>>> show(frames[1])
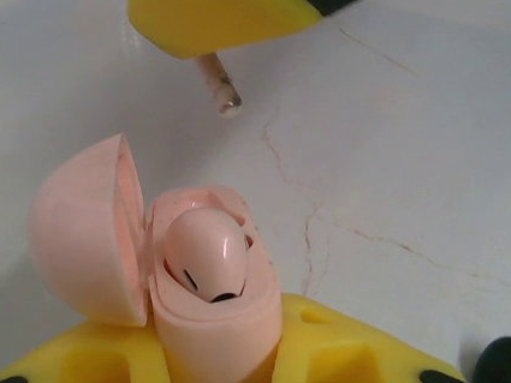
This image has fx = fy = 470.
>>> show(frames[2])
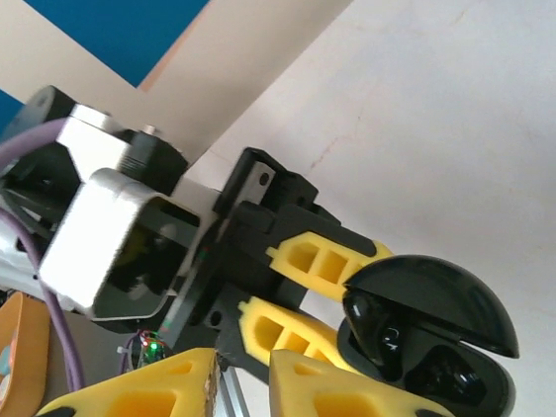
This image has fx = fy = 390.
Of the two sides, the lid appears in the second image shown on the right.
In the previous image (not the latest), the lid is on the left.
